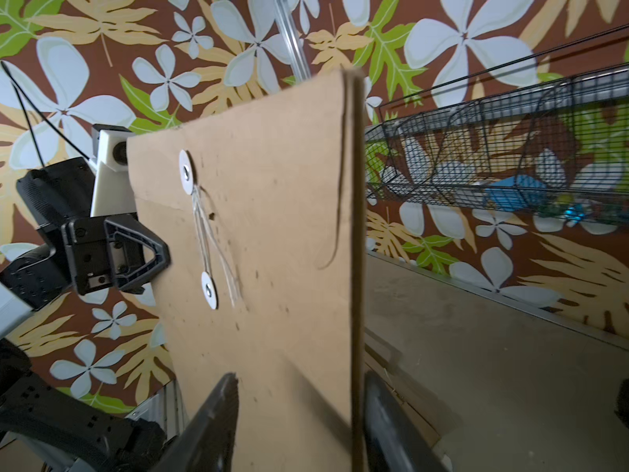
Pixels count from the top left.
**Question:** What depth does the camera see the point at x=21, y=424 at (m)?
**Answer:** approx. 0.364 meters

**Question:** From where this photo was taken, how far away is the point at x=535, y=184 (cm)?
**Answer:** approx. 48.0 centimeters

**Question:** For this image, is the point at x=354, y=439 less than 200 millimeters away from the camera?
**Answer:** yes

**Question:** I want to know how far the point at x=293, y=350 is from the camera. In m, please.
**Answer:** approx. 0.106 meters

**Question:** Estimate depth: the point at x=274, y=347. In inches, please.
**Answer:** approx. 4.6 inches

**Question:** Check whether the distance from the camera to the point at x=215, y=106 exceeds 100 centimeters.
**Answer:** no

